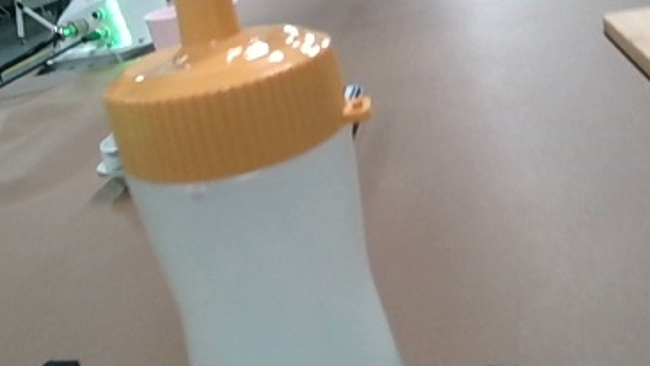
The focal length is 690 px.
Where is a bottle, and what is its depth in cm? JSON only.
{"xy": [229, 121], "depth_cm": 12.8}
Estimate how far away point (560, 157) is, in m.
0.449
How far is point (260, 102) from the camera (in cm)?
12.8
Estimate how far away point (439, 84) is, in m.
0.647
